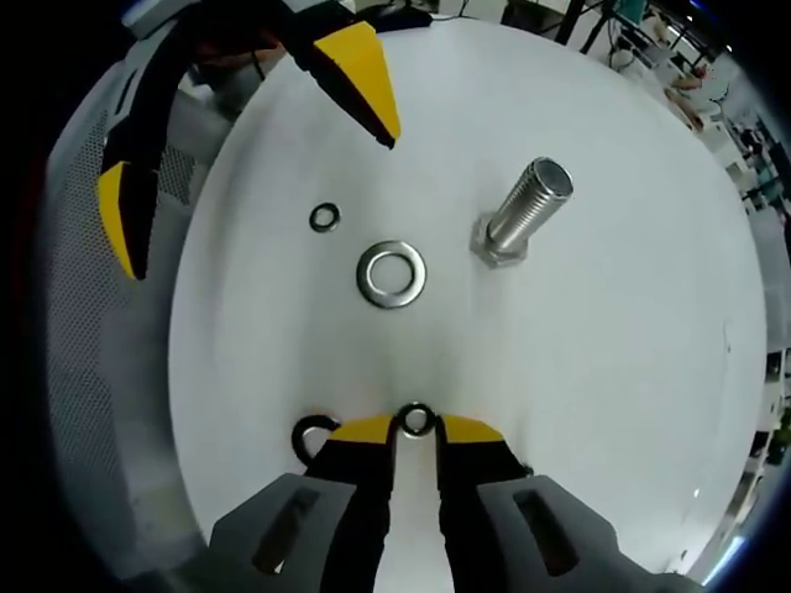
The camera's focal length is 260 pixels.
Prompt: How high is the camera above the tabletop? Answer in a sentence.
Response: The camera is at 5.2 in.

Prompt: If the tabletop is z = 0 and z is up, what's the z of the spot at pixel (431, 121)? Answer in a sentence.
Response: It's 0.0 in up.

